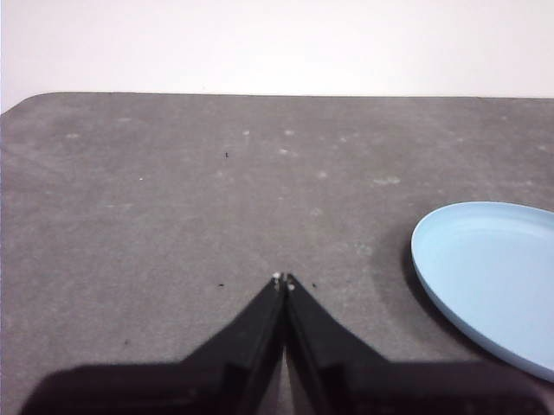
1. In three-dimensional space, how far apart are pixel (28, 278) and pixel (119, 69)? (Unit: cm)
51.6 centimeters
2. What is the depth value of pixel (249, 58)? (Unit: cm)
72.6 centimeters
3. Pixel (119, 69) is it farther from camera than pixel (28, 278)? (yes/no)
Yes
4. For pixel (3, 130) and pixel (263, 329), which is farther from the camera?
Pixel (3, 130)
